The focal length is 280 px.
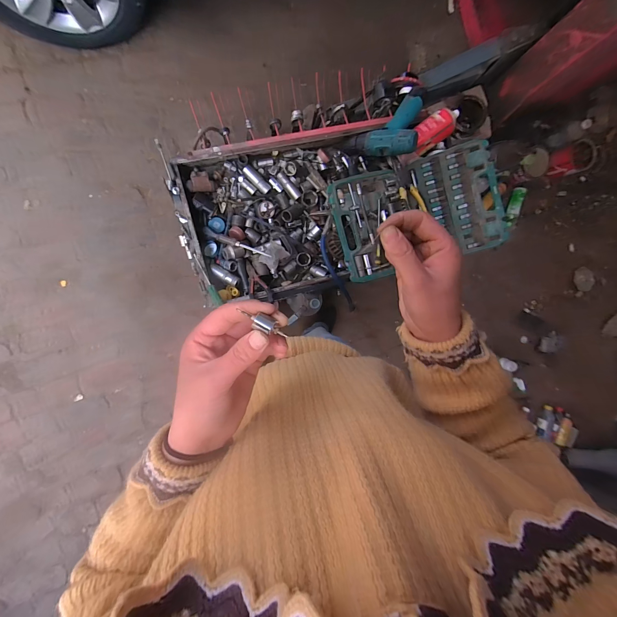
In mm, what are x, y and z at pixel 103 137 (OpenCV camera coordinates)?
(-886, -739, 1227)

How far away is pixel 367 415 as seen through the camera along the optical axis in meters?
0.265

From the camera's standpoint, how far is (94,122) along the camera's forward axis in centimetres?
122.0

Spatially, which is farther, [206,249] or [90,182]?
[90,182]

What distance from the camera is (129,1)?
41.16 inches

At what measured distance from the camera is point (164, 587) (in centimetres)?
15.8

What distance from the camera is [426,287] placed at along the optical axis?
0.835 feet

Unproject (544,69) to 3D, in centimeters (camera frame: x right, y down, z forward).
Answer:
(86.7, -87.6, 104.1)

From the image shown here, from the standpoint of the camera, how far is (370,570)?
0.147 m

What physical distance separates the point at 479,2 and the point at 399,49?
1.204 ft

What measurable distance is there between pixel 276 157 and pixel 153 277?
914 millimetres

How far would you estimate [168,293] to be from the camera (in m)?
1.337

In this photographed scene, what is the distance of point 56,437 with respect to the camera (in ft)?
4.216

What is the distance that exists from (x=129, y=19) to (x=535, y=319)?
7.615 ft

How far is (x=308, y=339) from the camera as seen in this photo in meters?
0.494

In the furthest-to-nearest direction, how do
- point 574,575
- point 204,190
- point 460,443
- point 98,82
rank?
point 98,82
point 204,190
point 460,443
point 574,575

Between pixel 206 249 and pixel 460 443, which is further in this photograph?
pixel 206 249

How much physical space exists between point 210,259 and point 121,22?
3.872 feet

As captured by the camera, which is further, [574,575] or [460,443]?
[460,443]

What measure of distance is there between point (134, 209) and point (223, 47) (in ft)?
2.674

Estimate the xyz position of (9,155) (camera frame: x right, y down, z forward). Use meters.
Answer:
(-1.256, -0.643, 1.192)

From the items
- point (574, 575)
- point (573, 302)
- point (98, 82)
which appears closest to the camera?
point (574, 575)

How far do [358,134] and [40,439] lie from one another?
5.787 feet
